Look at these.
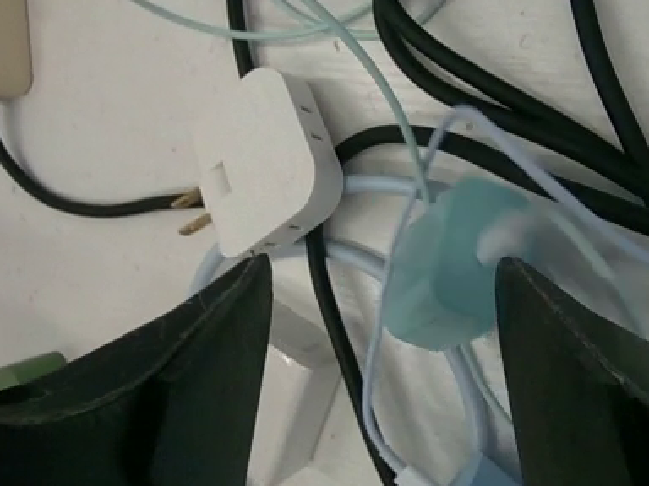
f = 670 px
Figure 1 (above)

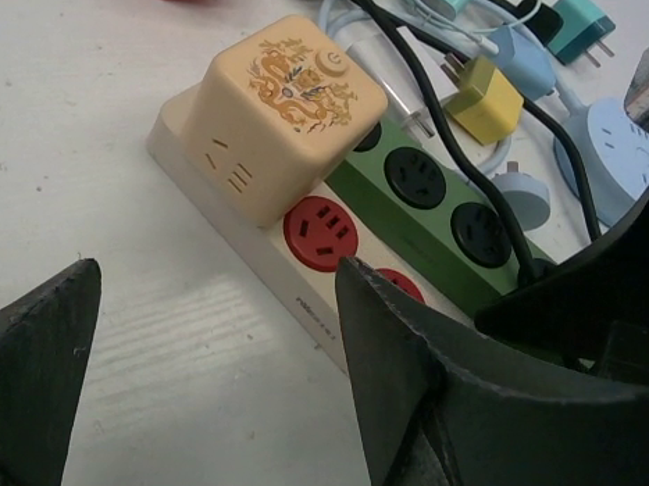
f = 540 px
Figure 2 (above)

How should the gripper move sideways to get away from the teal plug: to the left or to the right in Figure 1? Left.
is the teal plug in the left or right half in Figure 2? Right.
